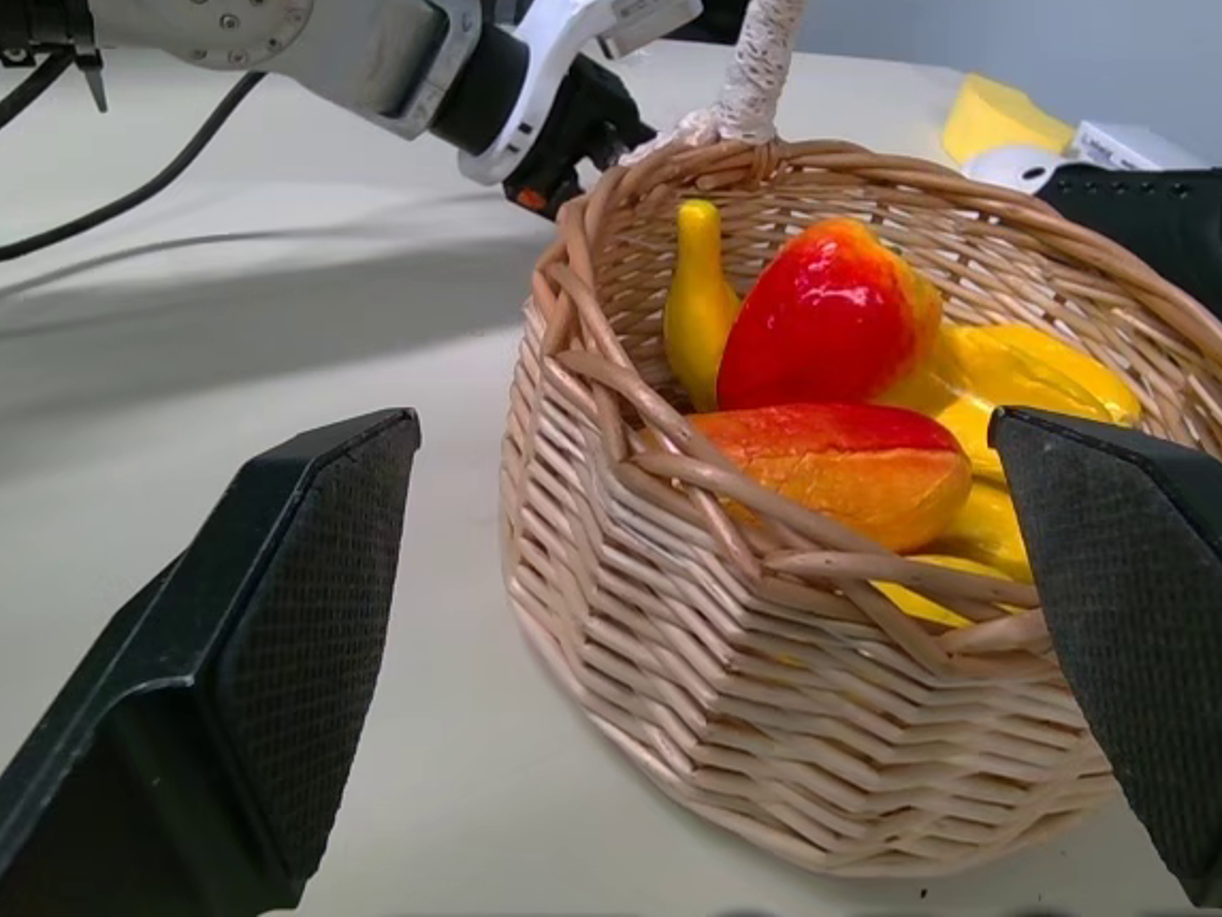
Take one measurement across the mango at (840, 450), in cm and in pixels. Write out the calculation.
Physical span ≈ 6.1 cm
Edges: (752, 407), (959, 508)
Apparent span = √((959 - 752)² + (508 - 407)²) = 230 px
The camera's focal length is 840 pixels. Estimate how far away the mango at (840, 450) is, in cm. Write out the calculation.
Distance from the camera = focal length × physical span / apparent span = 840 × 6.1 / 230 = 22.3 cm
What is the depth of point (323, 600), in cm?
7.2
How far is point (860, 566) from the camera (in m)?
0.137
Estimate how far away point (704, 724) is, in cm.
17.5
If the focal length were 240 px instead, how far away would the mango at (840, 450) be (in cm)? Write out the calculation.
Distance from the camera = focal length × physical span / apparent span = 240 × 6.1 / 230 = 6.4 cm
